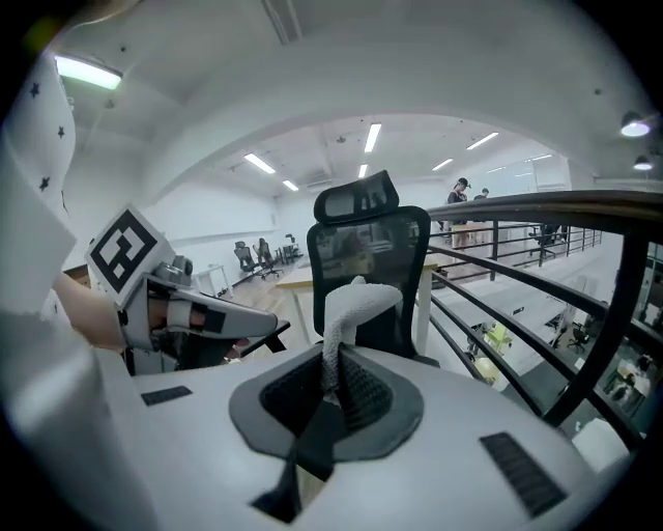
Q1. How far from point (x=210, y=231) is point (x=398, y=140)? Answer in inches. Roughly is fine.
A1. Straight line: 204 inches.

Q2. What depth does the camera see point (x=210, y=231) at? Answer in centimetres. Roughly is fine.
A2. 311 centimetres, roughly.

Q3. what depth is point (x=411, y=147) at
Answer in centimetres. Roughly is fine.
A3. Close to 347 centimetres.

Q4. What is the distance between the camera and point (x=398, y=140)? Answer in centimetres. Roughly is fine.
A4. Roughly 318 centimetres from the viewpoint.

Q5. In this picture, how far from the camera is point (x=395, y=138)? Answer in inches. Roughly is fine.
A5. 122 inches from the camera.

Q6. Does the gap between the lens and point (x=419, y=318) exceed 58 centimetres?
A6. yes

